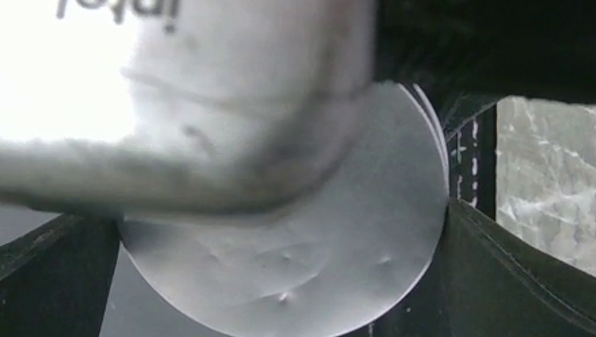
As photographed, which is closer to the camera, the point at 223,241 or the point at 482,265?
the point at 482,265

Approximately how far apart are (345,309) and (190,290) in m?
0.04

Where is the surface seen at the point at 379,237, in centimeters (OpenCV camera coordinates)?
(2.0, 1.7, 14.5)

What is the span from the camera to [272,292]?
0.15m

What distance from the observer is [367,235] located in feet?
0.47

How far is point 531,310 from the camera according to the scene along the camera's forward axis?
88mm

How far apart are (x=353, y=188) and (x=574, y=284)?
5.9 cm

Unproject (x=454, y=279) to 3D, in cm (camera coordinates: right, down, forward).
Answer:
(3.5, 2.4, 13.2)

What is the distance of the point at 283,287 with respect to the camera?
5.92 inches

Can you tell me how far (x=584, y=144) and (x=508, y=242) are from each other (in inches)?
9.00

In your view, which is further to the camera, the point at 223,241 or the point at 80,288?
the point at 223,241

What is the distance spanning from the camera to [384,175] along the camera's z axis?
13.9 cm

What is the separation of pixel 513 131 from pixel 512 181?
0.03m

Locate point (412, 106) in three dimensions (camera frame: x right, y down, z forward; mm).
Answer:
(26, -14, 132)

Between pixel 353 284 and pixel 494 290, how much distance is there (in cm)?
5.0

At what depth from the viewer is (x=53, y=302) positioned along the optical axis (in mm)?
109

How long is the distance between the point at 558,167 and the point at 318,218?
0.714 ft

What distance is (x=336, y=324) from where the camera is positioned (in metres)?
0.15

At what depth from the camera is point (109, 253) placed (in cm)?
14.0

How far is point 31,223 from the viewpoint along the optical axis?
43.6 centimetres
